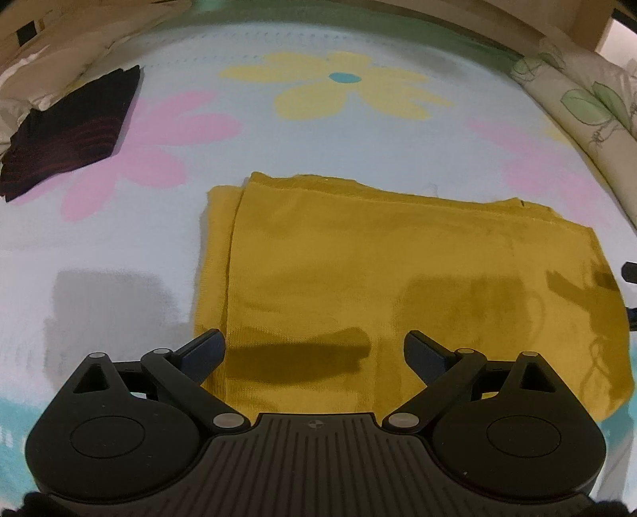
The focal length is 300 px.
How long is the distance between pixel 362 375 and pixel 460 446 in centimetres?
11.7

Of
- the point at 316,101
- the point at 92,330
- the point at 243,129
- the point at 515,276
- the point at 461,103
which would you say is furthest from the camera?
the point at 461,103

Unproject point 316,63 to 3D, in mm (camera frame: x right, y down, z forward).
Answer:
(-2, -325, 387)

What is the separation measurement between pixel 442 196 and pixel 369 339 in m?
0.17

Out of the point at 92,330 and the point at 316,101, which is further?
the point at 316,101

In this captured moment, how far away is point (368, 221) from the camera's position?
22.6 cm

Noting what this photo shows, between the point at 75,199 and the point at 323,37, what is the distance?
526 millimetres

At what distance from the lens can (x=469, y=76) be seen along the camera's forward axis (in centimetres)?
48.2

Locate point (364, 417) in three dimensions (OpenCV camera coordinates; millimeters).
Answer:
(11, 35, 65)

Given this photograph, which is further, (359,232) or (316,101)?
(316,101)

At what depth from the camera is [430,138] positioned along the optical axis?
31.7 centimetres

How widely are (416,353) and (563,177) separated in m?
0.46

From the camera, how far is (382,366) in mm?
169

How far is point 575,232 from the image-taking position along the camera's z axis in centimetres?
25.8

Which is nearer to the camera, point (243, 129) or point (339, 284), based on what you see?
point (339, 284)

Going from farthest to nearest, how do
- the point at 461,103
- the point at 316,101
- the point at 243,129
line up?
the point at 461,103 → the point at 316,101 → the point at 243,129

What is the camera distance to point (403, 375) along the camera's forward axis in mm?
167

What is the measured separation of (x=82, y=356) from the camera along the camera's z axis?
0.509 ft

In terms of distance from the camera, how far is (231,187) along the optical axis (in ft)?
0.75

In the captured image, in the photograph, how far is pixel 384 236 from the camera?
220mm

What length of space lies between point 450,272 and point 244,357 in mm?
155

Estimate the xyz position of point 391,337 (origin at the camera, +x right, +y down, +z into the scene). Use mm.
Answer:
(46, 40, 179)

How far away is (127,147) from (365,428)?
0.33 metres
